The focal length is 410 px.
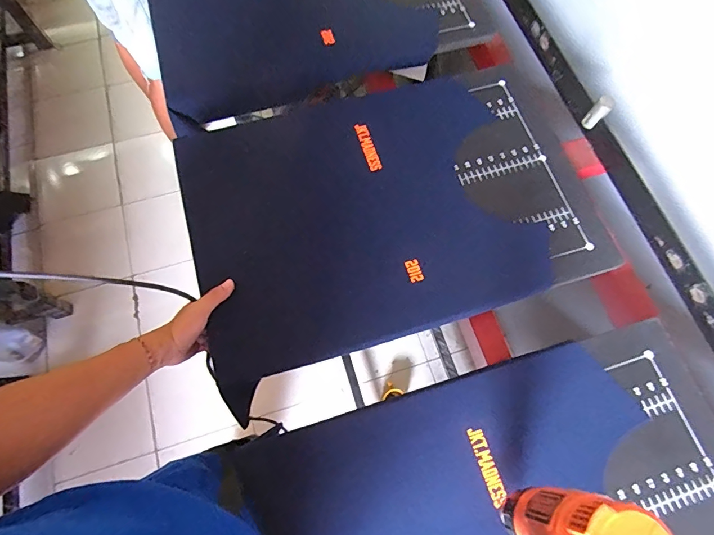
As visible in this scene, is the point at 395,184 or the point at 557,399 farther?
the point at 395,184

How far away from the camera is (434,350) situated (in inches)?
57.52

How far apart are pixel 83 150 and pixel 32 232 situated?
45.3cm

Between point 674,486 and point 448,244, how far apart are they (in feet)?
1.339

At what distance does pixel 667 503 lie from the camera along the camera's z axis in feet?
1.622

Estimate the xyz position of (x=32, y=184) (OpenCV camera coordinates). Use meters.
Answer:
(-1.597, -0.409, 2.026)

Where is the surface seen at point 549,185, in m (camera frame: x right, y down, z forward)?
(0.303, -0.129, 0.646)

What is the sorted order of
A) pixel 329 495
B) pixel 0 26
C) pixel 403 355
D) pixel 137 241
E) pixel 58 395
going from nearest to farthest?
pixel 58 395 < pixel 329 495 < pixel 403 355 < pixel 137 241 < pixel 0 26

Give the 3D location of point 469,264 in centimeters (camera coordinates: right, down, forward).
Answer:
(16.4, -0.4, 59.8)

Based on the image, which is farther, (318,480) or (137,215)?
(137,215)

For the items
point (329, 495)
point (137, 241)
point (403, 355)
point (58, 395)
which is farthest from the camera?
point (137, 241)

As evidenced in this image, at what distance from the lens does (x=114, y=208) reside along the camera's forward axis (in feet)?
5.686

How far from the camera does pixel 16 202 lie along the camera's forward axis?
164.2cm

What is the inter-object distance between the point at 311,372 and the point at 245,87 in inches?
34.68

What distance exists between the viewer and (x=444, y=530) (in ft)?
1.558

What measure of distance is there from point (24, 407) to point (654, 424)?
2.328 ft

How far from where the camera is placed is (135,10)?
3.533 ft

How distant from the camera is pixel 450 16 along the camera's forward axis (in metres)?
0.777

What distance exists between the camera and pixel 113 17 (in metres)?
1.062

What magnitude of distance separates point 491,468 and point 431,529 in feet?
0.330

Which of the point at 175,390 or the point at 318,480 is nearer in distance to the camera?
the point at 318,480

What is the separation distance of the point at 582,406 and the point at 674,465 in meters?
0.121

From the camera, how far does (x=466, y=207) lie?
2.059 ft
